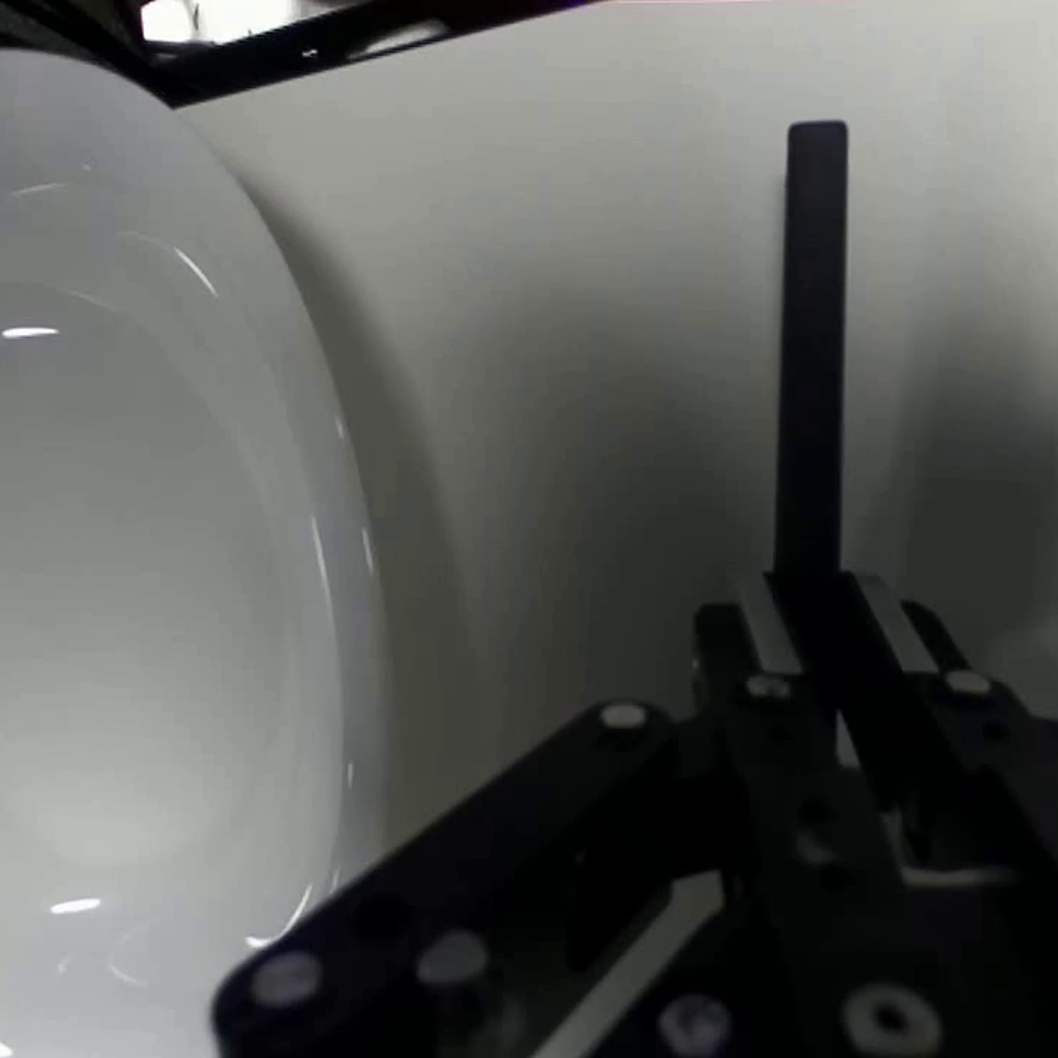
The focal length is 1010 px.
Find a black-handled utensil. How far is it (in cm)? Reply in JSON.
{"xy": [813, 338], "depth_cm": 16.5}
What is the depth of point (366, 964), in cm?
8.4
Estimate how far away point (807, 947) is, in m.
0.08
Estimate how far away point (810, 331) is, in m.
0.17
